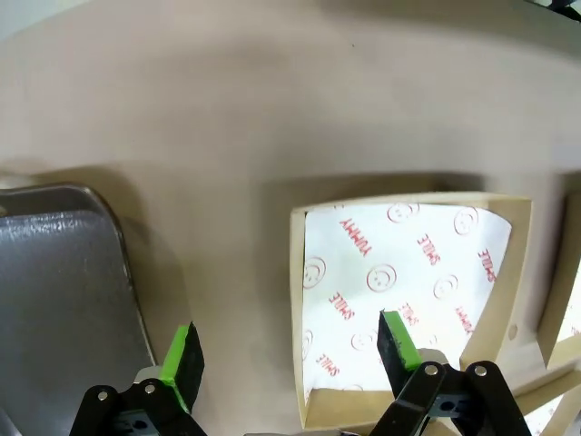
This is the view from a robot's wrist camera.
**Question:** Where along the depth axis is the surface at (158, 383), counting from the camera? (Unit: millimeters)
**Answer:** 90 mm.

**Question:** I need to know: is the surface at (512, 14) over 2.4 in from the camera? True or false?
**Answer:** True.

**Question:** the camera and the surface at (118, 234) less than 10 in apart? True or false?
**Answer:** True.

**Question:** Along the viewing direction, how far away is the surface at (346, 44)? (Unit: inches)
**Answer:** 5.8 in.

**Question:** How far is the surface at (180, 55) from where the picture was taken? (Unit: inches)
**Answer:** 5.8 in.

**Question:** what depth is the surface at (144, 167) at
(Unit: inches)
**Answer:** 6.3 in.

